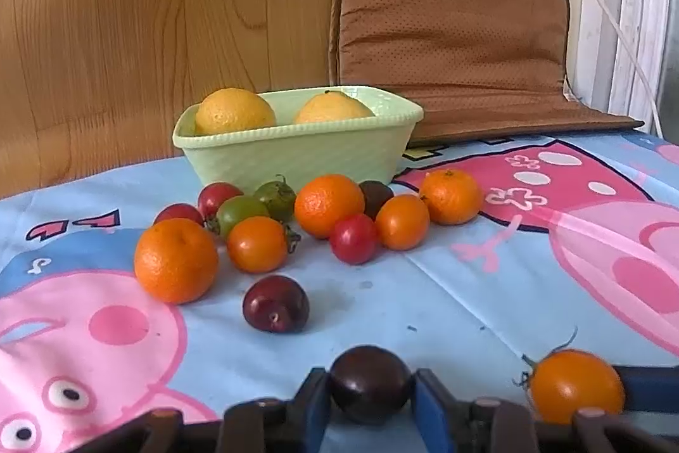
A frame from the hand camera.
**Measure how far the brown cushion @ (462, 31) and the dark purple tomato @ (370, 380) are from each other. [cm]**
About 52.1 cm

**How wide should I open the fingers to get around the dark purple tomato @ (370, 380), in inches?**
About 1.0 in

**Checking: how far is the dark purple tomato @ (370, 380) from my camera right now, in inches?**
About 5.7 in

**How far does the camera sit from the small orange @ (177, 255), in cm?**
About 19.8 cm

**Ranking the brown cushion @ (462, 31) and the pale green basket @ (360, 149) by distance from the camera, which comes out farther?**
The brown cushion

